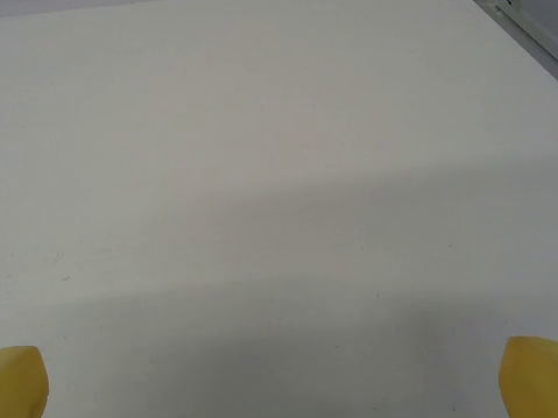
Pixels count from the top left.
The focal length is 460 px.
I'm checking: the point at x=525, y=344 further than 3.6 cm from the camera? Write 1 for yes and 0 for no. 1
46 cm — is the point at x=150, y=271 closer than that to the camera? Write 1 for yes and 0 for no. 1
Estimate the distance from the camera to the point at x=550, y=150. Around 24.1 cm.
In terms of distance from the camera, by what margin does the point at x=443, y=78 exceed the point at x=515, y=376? Around 19.5 cm.
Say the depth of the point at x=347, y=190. Around 22.5 cm.
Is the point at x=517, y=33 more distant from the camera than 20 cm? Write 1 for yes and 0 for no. 1
